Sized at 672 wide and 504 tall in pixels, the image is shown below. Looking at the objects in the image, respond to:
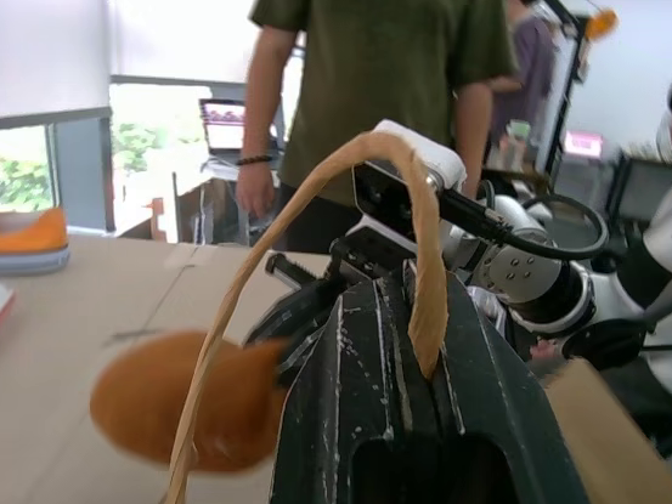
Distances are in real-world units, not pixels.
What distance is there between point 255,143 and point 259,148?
0.041 ft

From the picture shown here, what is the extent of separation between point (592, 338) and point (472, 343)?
0.35 meters

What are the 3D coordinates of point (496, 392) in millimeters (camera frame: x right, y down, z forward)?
(20, 18, 59)

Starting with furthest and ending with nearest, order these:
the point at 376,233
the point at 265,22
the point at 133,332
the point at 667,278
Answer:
the point at 265,22
the point at 133,332
the point at 667,278
the point at 376,233

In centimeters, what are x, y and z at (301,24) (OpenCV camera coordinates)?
(-6.9, -46.5, 98.6)

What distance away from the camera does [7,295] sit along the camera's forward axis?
1.644ft

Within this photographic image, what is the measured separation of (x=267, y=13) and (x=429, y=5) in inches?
12.55

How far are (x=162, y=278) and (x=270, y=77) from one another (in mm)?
546

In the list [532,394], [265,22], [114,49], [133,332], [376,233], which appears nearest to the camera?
[532,394]

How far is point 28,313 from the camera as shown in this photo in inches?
20.36

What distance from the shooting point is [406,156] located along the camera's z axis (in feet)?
0.26

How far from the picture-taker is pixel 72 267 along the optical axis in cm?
64.4

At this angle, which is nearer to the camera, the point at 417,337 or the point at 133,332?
the point at 417,337

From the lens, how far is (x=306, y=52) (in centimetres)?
100.0

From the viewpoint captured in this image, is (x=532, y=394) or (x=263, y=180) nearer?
(x=532, y=394)

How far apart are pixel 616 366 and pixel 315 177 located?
1.179 feet

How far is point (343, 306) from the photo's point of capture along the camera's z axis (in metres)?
0.07

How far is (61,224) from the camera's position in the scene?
2.151 ft

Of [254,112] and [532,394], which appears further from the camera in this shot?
[254,112]

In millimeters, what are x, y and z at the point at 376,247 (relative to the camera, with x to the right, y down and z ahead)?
(20, -2, 240)

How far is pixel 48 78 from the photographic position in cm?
109.5

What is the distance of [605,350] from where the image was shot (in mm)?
361

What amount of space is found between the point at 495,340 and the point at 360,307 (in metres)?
0.02
